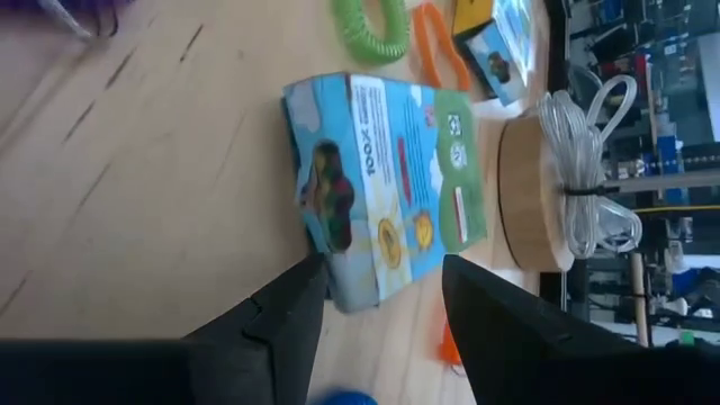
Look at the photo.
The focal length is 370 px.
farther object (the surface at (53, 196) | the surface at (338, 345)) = surface at (338, 345)
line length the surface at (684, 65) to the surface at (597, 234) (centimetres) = 445.1
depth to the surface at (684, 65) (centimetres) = 340.3
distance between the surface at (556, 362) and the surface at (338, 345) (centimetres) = 9.2
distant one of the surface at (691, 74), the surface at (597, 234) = surface at (691, 74)
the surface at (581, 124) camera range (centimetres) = 26.7
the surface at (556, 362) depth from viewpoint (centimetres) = 5.6
